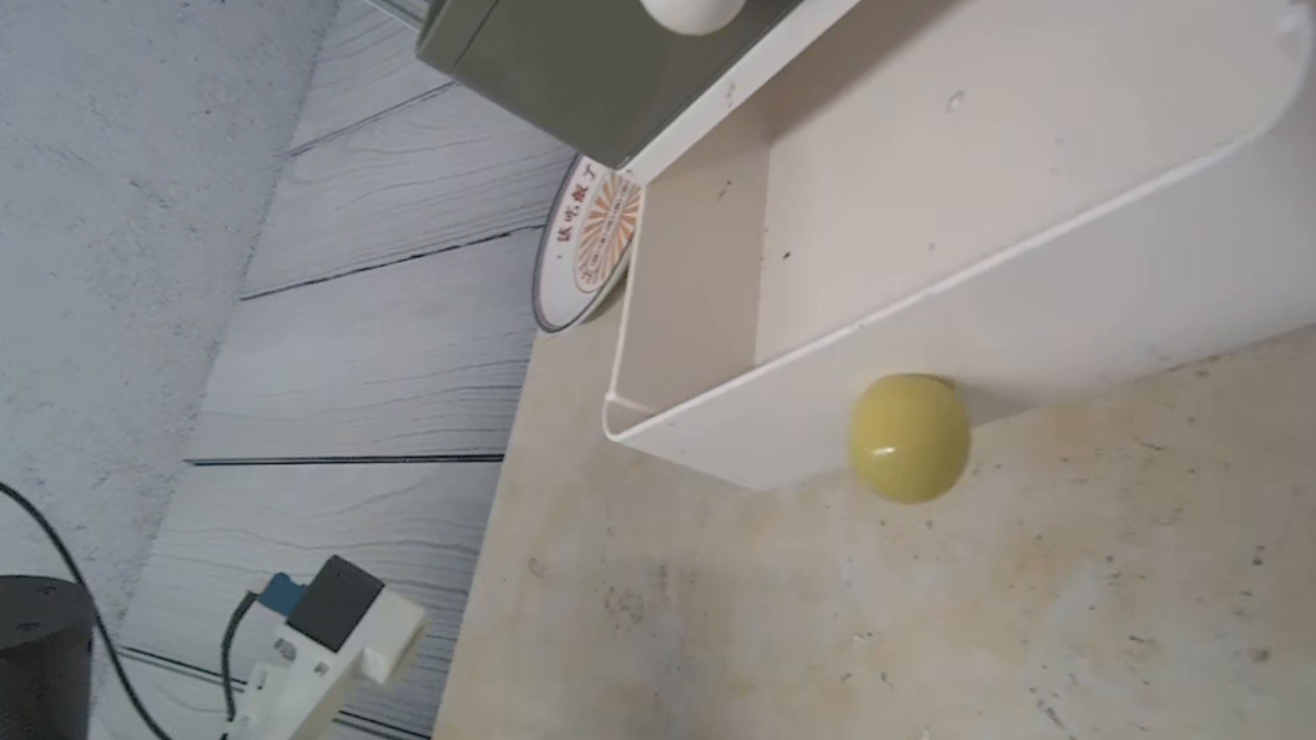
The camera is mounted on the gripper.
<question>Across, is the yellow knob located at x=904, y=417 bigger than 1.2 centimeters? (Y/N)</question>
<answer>Y</answer>
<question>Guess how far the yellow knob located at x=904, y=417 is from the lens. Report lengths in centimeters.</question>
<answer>18.7 centimeters</answer>
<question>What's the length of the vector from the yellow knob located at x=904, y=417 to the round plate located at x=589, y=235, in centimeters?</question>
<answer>52.8 centimeters</answer>
